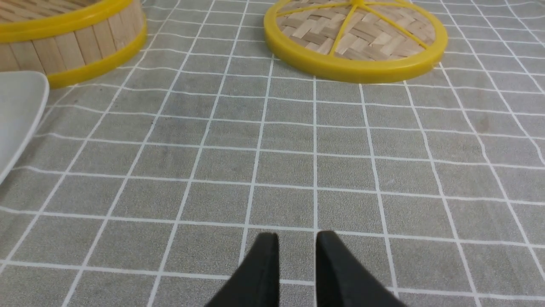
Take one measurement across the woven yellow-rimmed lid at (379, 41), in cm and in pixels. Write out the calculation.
True size ≈ 21.3 cm
Edges: (266, 41), (446, 41)
Size in the image = 446 - 266 = 180 px
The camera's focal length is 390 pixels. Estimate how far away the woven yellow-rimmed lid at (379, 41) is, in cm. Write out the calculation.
Distance = focal length * true size / size in the image = 390 * 21.3 / 180 = 46.1 cm
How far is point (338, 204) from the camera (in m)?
0.289
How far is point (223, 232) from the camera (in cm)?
26.7
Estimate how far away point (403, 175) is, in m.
0.314
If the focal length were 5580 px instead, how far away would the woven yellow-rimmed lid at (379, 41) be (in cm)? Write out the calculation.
Distance = focal length * true size / size in the image = 5580 * 21.3 / 180 = 660.3 cm
